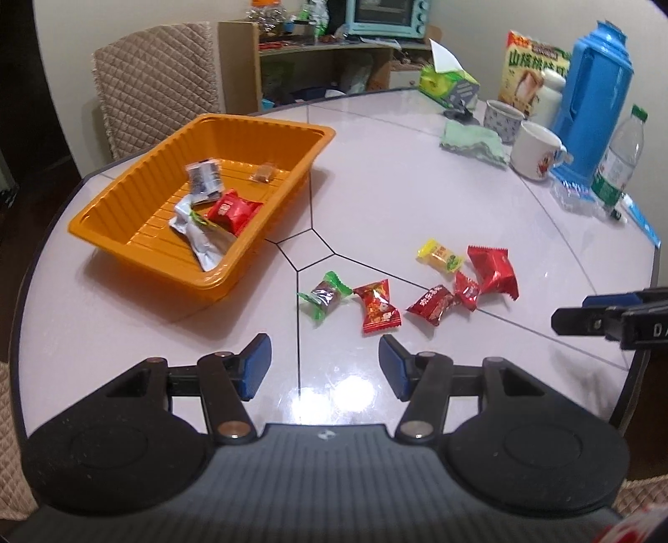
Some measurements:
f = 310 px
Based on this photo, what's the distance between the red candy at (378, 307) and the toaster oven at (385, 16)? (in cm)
134.1
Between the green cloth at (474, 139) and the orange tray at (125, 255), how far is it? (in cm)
54.2
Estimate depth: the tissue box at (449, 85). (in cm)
60.2
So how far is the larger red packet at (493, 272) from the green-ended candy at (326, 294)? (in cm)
16.3
